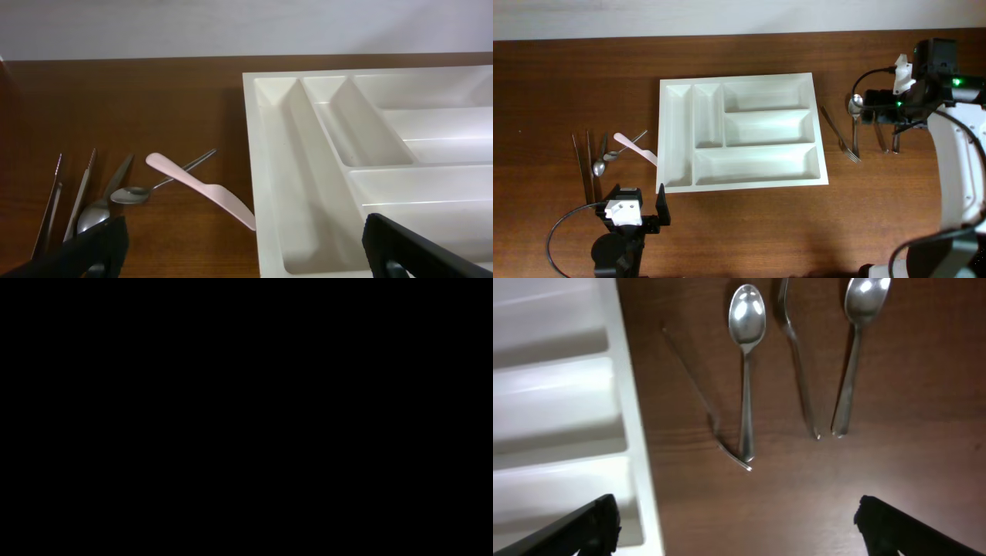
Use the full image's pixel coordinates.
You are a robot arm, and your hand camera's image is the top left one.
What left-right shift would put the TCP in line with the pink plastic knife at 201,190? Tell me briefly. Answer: Maybe 54 mm to the left.
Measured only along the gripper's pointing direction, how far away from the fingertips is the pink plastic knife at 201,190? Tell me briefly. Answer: 167 mm in the pointing direction.
